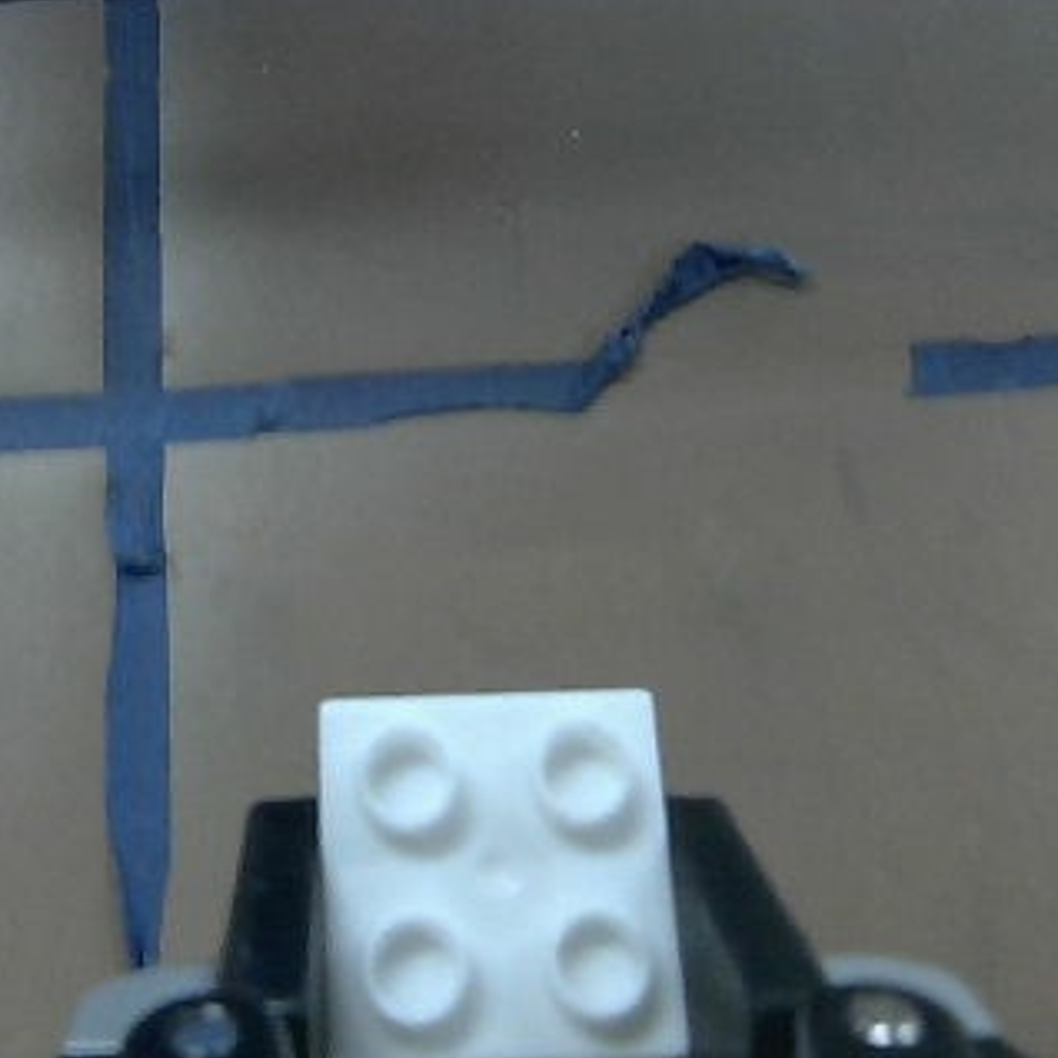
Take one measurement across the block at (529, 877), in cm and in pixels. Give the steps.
True span ≈ 3.1 cm
Endpoints: (325, 887), (668, 871)
Span in the image = √((668 - 325)² + (887 - 871)²) = 343 px
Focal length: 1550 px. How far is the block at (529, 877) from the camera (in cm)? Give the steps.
Distance = focal length × true span / span in the image = 1550 × 3.1 / 343 = 14.0 cm
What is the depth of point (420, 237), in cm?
27.8
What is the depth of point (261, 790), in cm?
23.9
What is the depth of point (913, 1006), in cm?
11.5
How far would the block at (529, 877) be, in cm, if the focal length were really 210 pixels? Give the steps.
Distance = focal length × true span / span in the image = 210 × 3.1 / 343 = 1.9 cm
